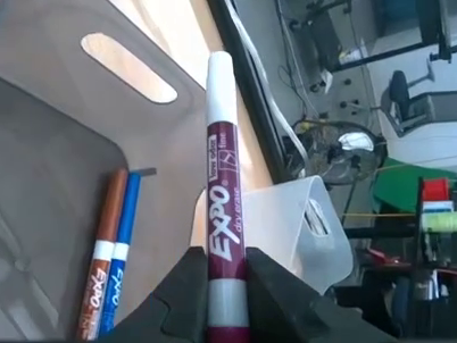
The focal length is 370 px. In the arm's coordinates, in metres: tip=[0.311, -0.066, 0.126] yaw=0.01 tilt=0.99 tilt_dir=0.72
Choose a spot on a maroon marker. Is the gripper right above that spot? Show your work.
Maroon marker: at (218, 216)
Going straight down, the gripper lands at: (28, 274)
Gap right in the picture ≈ -0.013 m (as if seen from straight overhead; perspective puts the point's pixel right of the landing spot)
Gap up in the picture ≈ 0.012 m
Picture right, in the arm's axes = (cos(yaw), sin(yaw)) = (cos(0.01), sin(0.01)) = (1.000, 0.010)
Picture up, in the arm's axes = (-sin(yaw), cos(yaw)) = (-0.010, 1.000)
Move = gap right × picture right + gap up × picture up = -0.013 × (1.000, 0.010) + 0.012 × (-0.010, 1.000) = (-0.013, 0.012) m
Goal = tip + move = (0.311, -0.066) + (-0.013, 0.012) = (0.298, -0.054) m
Length of the move = √((-0.013)² + 0.012²) = 0.018 m
Lined up (within 0.02 m)? 0.018 < 0.02, so yes
